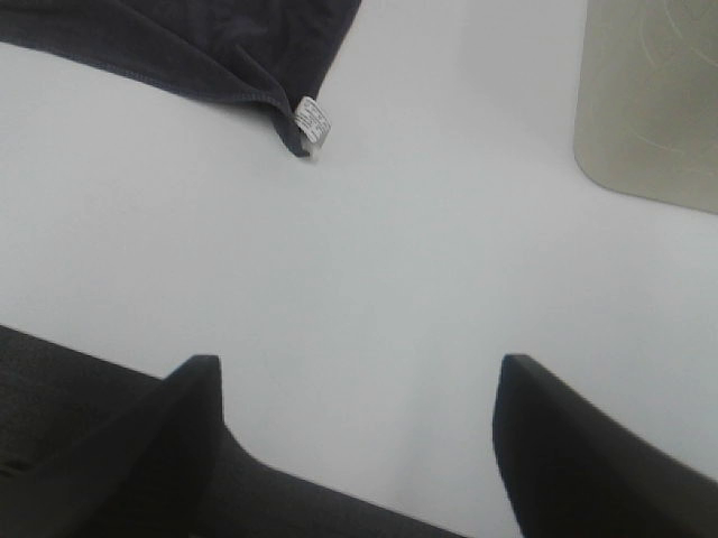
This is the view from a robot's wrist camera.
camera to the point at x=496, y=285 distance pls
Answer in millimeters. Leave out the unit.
358
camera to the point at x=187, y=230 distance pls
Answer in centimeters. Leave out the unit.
36.2
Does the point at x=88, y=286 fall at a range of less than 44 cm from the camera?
Yes.
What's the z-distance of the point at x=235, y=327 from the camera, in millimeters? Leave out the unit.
342
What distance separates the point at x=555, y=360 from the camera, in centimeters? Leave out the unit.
34.3
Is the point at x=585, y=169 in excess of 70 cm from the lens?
No.
